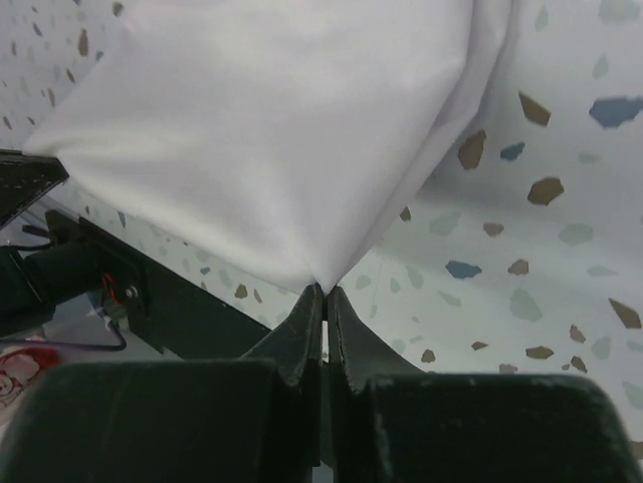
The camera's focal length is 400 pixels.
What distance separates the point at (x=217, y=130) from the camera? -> Estimated at 230 millimetres.
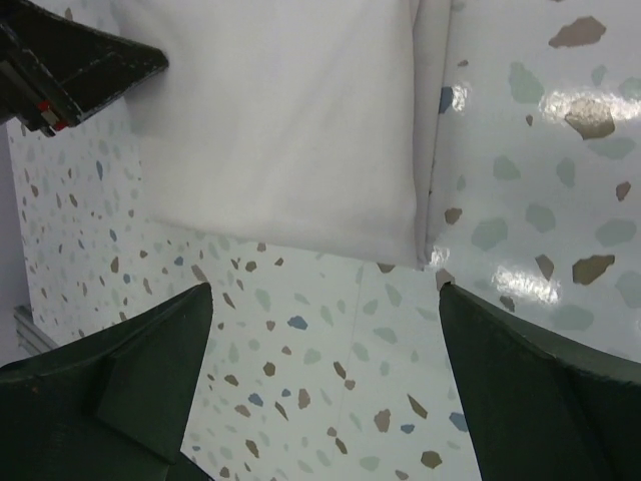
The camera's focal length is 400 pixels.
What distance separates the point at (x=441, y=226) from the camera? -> Estimated at 228 millimetres.
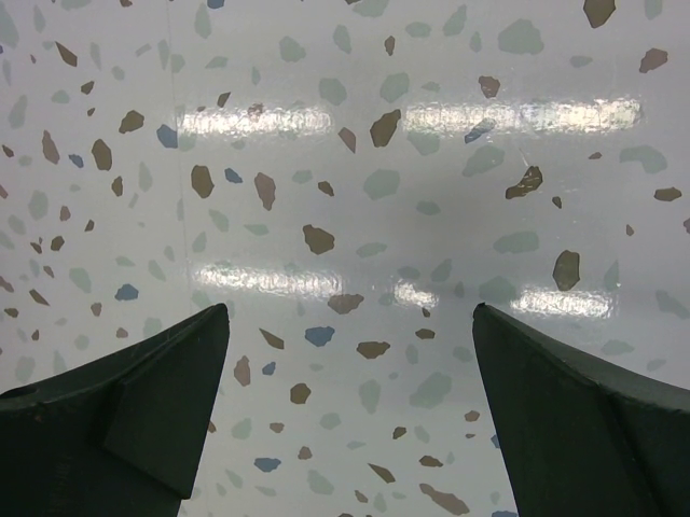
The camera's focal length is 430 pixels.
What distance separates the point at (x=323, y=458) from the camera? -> Estimated at 266 millimetres.
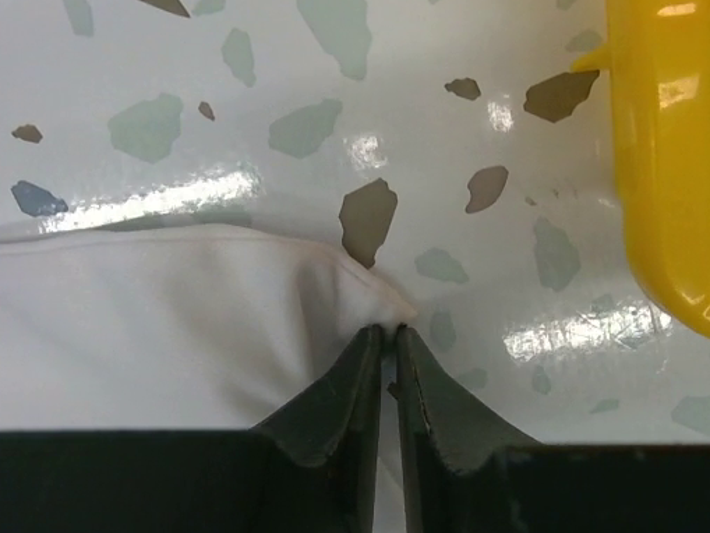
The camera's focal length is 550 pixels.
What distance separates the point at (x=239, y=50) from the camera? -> Estimated at 141 millimetres.
